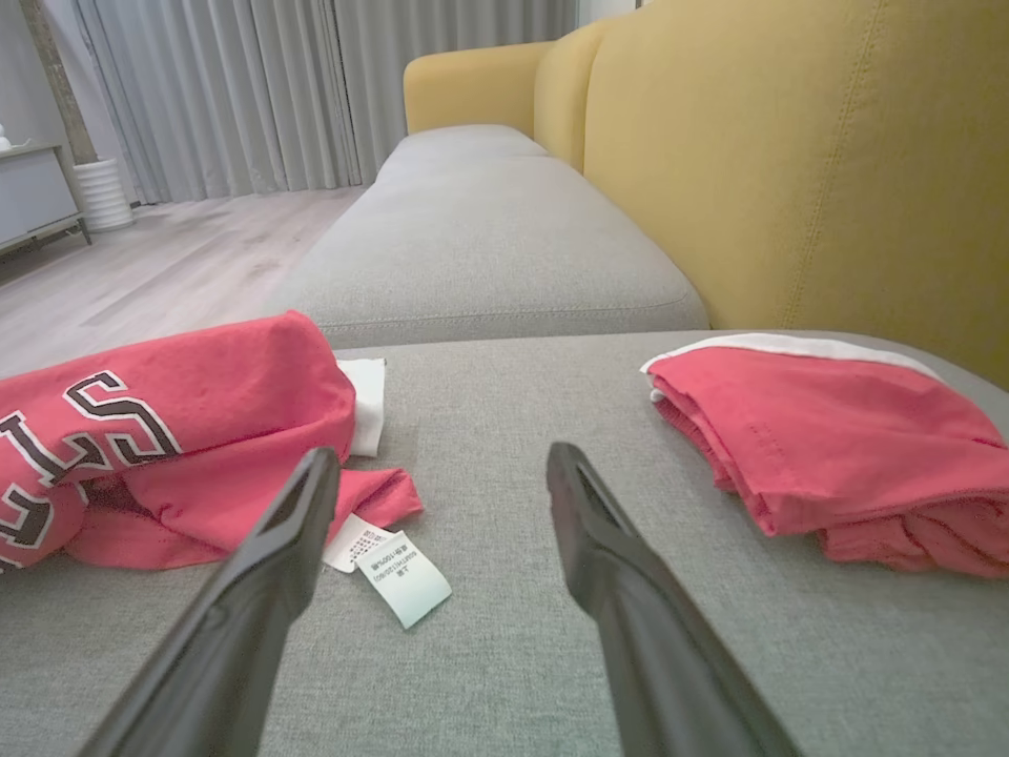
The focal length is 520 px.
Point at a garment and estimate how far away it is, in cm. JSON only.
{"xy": [115, 458], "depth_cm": 21.9}
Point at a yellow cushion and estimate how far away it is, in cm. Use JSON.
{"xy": [848, 148], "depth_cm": 43.7}
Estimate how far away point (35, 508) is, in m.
0.20
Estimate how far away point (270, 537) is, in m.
0.08
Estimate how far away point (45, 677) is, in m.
0.20
